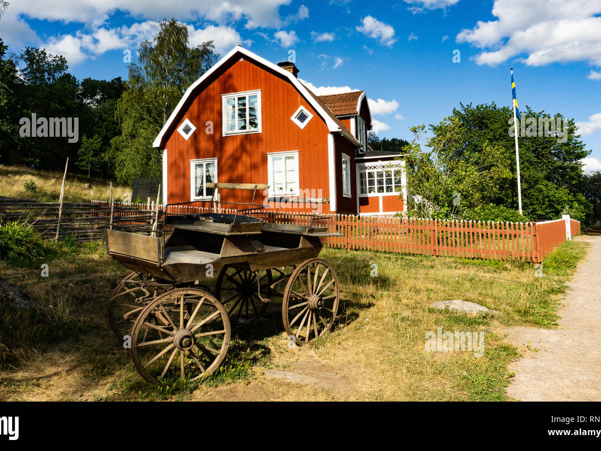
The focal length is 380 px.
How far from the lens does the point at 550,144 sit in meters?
40.1

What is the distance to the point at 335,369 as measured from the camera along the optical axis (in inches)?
191

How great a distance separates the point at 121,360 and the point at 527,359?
210 inches

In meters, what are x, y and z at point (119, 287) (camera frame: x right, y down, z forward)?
(-2.63, 0.89, 5.51)

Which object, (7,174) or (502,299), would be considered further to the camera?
(7,174)

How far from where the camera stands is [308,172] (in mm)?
17699

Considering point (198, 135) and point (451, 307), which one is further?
point (198, 135)

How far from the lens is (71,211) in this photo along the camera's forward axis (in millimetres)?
14651

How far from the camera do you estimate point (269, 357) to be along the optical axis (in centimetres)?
523

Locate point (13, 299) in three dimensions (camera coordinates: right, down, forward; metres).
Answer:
(-4.47, 1.15, 5.88)

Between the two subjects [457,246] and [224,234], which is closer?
[224,234]

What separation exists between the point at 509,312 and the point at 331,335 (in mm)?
3669

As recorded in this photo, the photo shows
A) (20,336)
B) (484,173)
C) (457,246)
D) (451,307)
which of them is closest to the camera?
(20,336)

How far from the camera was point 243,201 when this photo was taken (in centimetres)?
1952

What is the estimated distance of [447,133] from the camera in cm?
1766

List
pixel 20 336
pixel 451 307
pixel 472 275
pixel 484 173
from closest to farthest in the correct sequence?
pixel 20 336 → pixel 451 307 → pixel 472 275 → pixel 484 173

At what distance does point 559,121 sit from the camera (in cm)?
4058

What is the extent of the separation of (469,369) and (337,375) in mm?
1644

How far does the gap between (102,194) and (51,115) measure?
24.4 metres

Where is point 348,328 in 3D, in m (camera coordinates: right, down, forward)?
(0.79, 1.71, 6.36)

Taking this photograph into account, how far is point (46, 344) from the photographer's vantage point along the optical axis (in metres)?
5.17

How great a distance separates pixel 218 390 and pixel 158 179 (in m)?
30.9

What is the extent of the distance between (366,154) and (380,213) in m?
3.61
